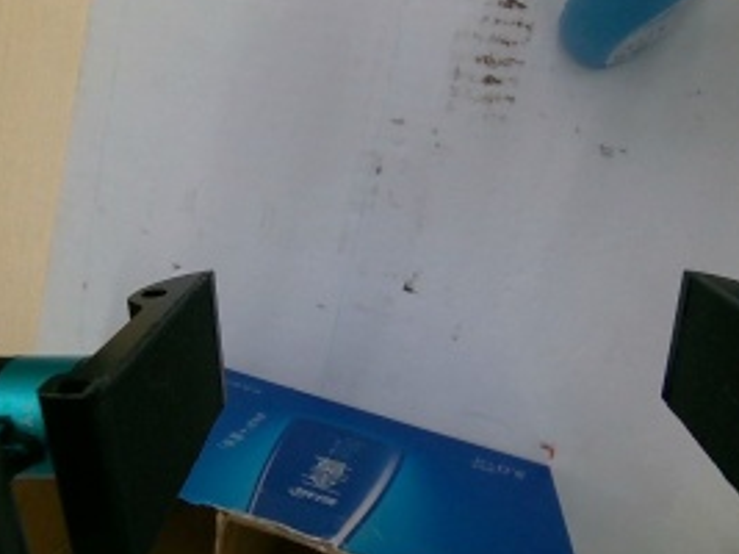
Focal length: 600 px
Farther one, pixel [463, 361] or pixel [361, 463]? Pixel [463, 361]
Say the depth of pixel [574, 278]. Answer in centimeters. 36.5 cm
What's the distance to pixel [413, 250] from the camera position, in centimeters? 38.0 cm
What's the z-distance of pixel [303, 253] from the camera, in centimeters? 39.2 cm
From where this photo was taken, how far away is pixel [709, 472], in centimeters? 36.3 cm
